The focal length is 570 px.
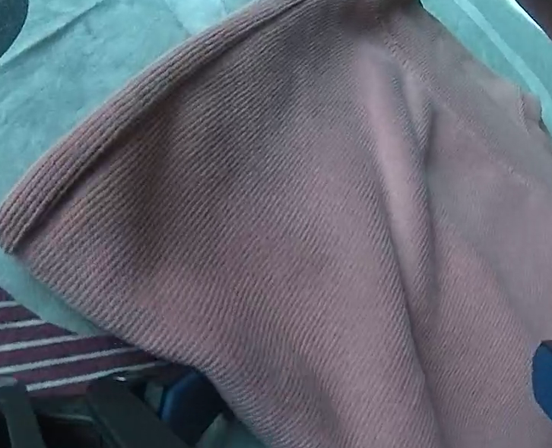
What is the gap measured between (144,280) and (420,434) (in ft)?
0.285

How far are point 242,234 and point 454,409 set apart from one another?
0.091m

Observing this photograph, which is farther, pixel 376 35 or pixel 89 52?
pixel 376 35

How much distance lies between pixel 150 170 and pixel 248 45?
66 millimetres

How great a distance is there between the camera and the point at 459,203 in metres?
0.232

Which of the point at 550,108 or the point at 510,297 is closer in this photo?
the point at 510,297

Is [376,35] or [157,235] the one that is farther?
[376,35]

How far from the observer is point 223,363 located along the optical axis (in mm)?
130

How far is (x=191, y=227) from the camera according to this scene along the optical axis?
0.144 metres

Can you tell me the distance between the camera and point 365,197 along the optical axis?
193mm

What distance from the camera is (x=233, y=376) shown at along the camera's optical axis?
130 mm

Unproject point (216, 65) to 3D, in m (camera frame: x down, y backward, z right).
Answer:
(-0.048, -0.167, -0.019)

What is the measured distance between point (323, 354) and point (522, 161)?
0.191m

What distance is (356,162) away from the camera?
0.661ft

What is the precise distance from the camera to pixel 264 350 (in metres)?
0.141

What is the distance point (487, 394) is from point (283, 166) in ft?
0.346

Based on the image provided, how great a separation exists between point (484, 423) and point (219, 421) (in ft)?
0.318

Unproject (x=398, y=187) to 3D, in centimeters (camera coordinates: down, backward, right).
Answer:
(-1.4, -20.4, 4.5)

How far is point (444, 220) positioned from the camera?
0.214m

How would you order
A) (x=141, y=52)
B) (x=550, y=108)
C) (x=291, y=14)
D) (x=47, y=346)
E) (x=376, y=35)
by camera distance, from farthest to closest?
1. (x=550, y=108)
2. (x=376, y=35)
3. (x=291, y=14)
4. (x=141, y=52)
5. (x=47, y=346)

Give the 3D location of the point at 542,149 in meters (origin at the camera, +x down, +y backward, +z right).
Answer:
(-0.046, -0.317, 0.162)

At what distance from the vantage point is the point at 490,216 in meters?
0.239

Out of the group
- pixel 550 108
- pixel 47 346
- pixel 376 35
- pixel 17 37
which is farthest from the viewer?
pixel 550 108
